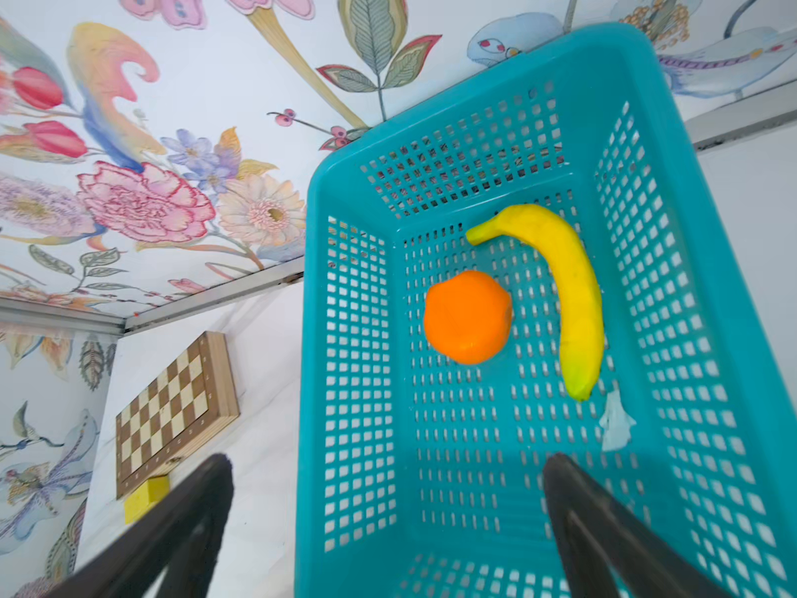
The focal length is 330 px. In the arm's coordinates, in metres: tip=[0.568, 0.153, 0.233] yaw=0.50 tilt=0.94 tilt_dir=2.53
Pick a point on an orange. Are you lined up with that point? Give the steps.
Orange: at (467, 320)
Spot straight below the gripper: (516, 431)
Offset right in the image: about -0.017 m
Offset up in the image: about 0.077 m
Image right, in the arm's axes = (cos(yaw), sin(yaw)) = (cos(0.50), sin(0.50)) = (0.878, 0.479)
Image up, in the arm's axes = (-sin(yaw), cos(yaw)) = (-0.479, 0.878)
Move = offset right * image right + offset up * image up = -0.017 * (0.878, 0.479) + 0.077 * (-0.479, 0.878) = (-0.052, 0.059) m
Goal = tip + move = (0.568, 0.153) + (-0.052, 0.059) = (0.516, 0.212) m
Length of the move = sqrt((-0.052)^2 + 0.059^2) = 0.079 m
Lined up (within 0.02 m)? 0.079 >= 0.02, so no
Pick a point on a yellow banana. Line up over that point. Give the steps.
Yellow banana: at (527, 223)
Spot straight below the gripper: (516, 431)
Offset right in the image: about 0.034 m
Offset up in the image: about 0.151 m
Image right, in the arm's axes = (cos(yaw), sin(yaw)) = (cos(0.50), sin(0.50)) = (0.878, 0.479)
Image up, in the arm's axes = (-sin(yaw), cos(yaw)) = (-0.479, 0.878)
Move = offset right * image right + offset up * image up = 0.034 * (0.878, 0.479) + 0.151 * (-0.479, 0.878) = (-0.042, 0.149) m
Goal = tip + move = (0.568, 0.153) + (-0.042, 0.149) = (0.526, 0.302) m
Length of the move = sqrt((-0.042)^2 + 0.149^2) = 0.155 m
Lined up before the move (within 0.02 m)? 0.155 >= 0.02, so no
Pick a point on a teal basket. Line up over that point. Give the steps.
Teal basket: at (427, 437)
Spot straight below the gripper: (516, 431)
Offset right in the image: about -0.079 m
Offset up in the image: about -0.006 m
Image right, in the arm's axes = (cos(yaw), sin(yaw)) = (cos(0.50), sin(0.50)) = (0.878, 0.479)
Image up, in the arm's axes = (-sin(yaw), cos(yaw)) = (-0.479, 0.878)
Move = offset right * image right + offset up * image up = -0.079 * (0.878, 0.479) + (-0.006) * (-0.479, 0.878) = (-0.066, -0.043) m
Goal = tip + move = (0.568, 0.153) + (-0.066, -0.043) = (0.502, 0.110) m
Length of the move = sqrt((-0.066)^2 + (-0.043)^2) = 0.079 m
Lined up before the move (within 0.02 m)? 0.079 >= 0.02, so no
